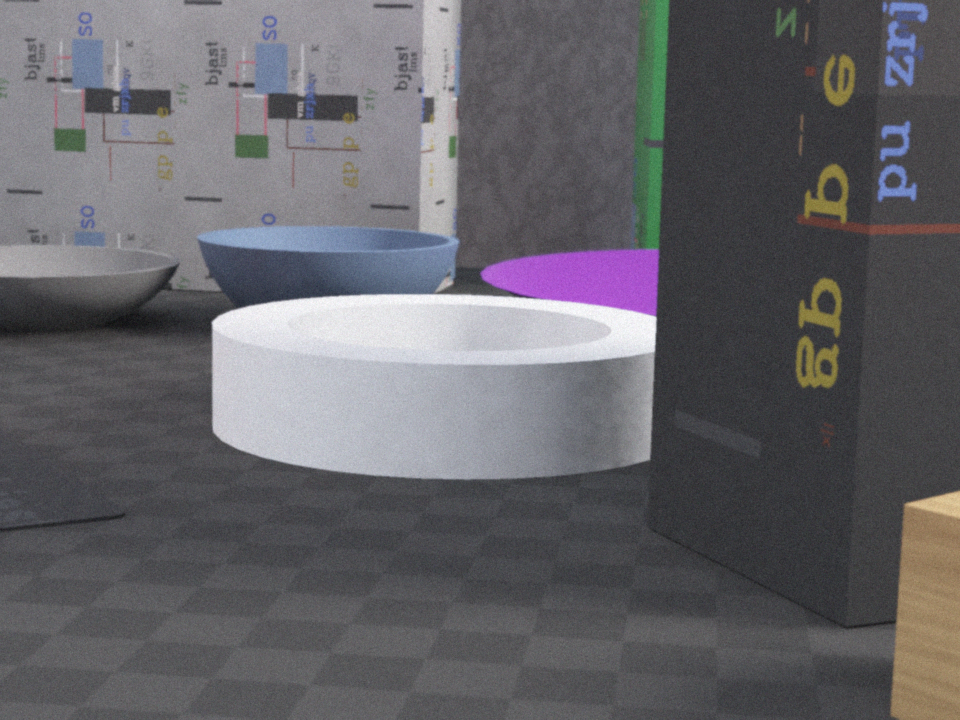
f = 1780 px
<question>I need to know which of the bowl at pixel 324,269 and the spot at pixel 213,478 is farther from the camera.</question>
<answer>The bowl at pixel 324,269.</answer>
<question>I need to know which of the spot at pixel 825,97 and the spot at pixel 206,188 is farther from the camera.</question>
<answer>The spot at pixel 206,188.</answer>
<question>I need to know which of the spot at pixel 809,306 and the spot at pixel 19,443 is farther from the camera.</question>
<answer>The spot at pixel 19,443.</answer>
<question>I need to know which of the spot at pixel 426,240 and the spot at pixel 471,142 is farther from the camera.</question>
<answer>The spot at pixel 471,142.</answer>
